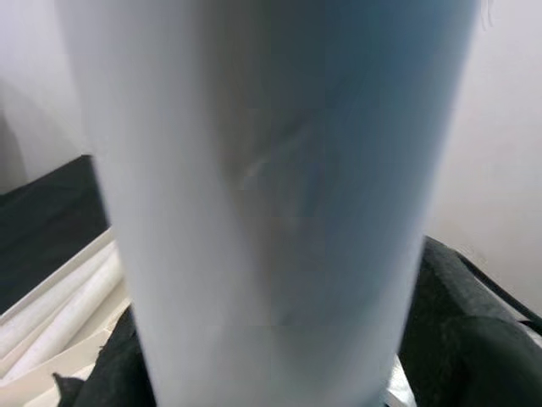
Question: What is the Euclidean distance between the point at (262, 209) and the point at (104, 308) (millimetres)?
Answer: About 364 millimetres

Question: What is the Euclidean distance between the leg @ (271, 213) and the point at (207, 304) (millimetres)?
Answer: About 21 millimetres

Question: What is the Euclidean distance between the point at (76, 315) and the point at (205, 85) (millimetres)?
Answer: About 375 millimetres

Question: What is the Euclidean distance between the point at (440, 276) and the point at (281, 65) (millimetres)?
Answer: About 51 millimetres

